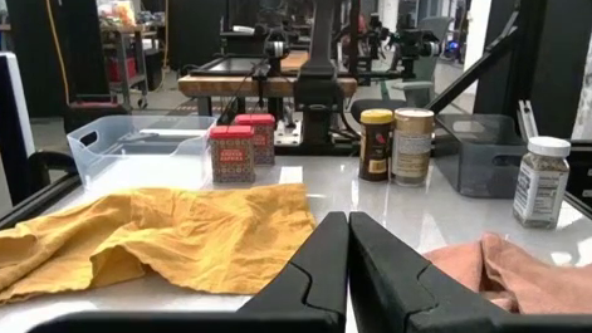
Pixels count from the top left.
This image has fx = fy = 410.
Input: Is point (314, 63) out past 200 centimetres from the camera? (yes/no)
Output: no
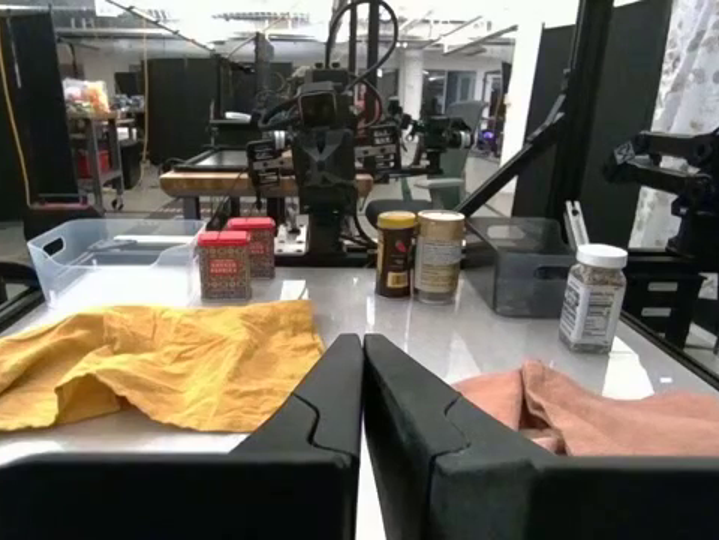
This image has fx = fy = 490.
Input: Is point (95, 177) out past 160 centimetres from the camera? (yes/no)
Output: yes
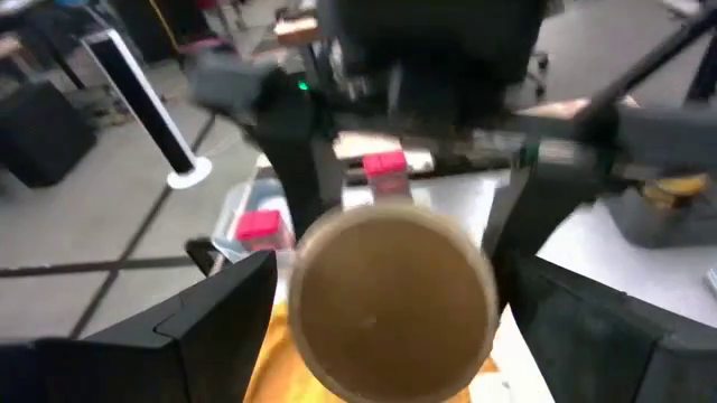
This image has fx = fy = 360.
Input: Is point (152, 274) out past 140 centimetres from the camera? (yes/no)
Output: yes
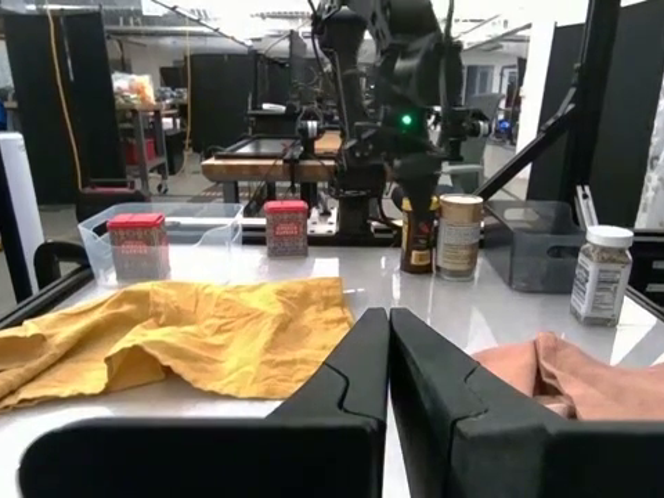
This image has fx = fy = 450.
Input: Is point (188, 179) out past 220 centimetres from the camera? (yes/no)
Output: yes
